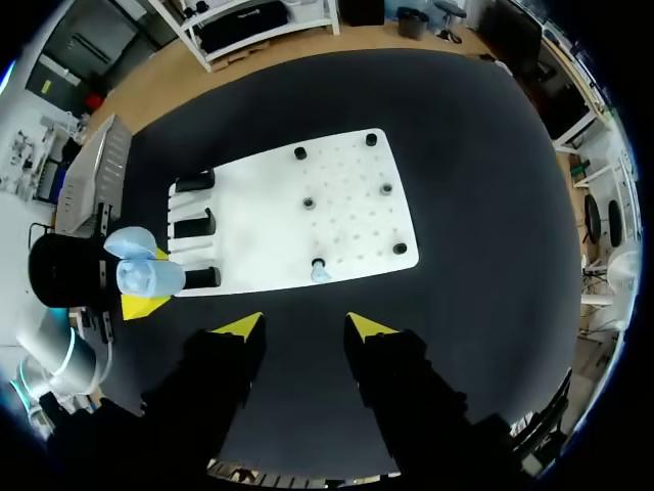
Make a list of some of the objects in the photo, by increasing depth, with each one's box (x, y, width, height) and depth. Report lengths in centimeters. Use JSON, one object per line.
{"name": "light blue plastic piece", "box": [116, 259, 70, 39], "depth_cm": 9.1}
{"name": "light blue plastic piece", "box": [311, 261, 20, 23], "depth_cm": 18.0}
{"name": "white perforated board", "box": [168, 129, 251, 168], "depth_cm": 22.0}

